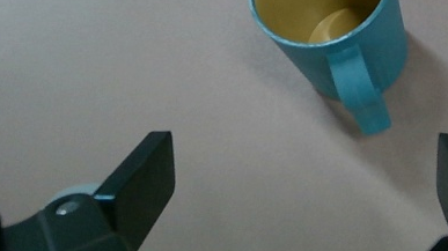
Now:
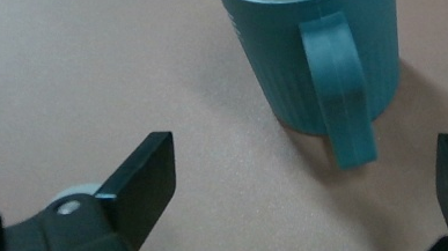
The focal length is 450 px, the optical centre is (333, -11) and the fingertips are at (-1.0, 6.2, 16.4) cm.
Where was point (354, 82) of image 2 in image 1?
[371, 99]
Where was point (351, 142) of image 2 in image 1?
[371, 124]
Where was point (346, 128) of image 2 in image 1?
[367, 118]
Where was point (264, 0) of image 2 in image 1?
[300, 44]
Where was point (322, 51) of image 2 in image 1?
[345, 80]
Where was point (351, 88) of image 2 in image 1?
[368, 102]
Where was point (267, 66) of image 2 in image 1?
[305, 72]
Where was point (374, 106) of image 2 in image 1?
[387, 78]
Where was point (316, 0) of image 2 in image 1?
[338, 43]
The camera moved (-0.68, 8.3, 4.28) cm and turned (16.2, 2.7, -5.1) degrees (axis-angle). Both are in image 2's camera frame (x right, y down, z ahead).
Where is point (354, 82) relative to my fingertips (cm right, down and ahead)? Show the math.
In image 1: (371, 99)
Lens distortion: small
Corrected for the turn = (371, 99) rotated by (-16.2, -2.7, 5.1) degrees = (336, 250)
Disparity in y = 250 - 82 = 168 px
Pixels from centre = 250 - (-11) = 261 px
Depth = (focal length * move down - pixels from centre * move ahead) / disparity = (450 * 8.3 - 261 * 4.28) / 168 = (3735 - 1117.08) / 168 = 2617.92 / 168 = 15.6 cm
Right of the camera = (x - centre x) * depth / focal length = (354 - 333) * 15.6 / 450 = 0.7 cm
Down from the camera = (y - centre y) * depth / focal length = (82 - (-11)) * 15.6 / 450 = 3.2 cm
Offset = (right, down, depth) - fingertips = (0.7, 3.2, 15.6) - (-1.0, 6.2, 16.4) = (1.7, -3.0, -0.8) cm
Would closing now pinch that exact spot? no
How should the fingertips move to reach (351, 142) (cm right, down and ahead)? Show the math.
In image 1: (371, 124)
Lens distortion: small
Corrected for the turn = (371, 124) rotated by (-16.2, -2.7, 5.1) degrees = (333, 282)
Disparity in y = 282 - 142 = 140 px
Pixels from centre = 282 - (-11) = 293 px
Depth = (focal length * move down - pixels from centre * move ahead) / disparity = (450 * 8.3 - 293 * 4.28) / 140 = (3735 - 1254.04) / 140 = 2480.96 / 140 = 17.7 cm
Right of the camera = (x - centre x) * depth / focal length = (351 - 333) * 17.7 / 450 = 0.7 cm
Down from the camera = (y - centre y) * depth / focal length = (142 - (-11)) * 17.7 / 450 = 6.0 cm
Offset = (right, down, depth) - fingertips = (0.7, 6.0, 17.7) - (-1.0, 6.2, 16.4) = (1.7, -0.2, 1.3) cm
Would closing now pinch that exact spot? maybe
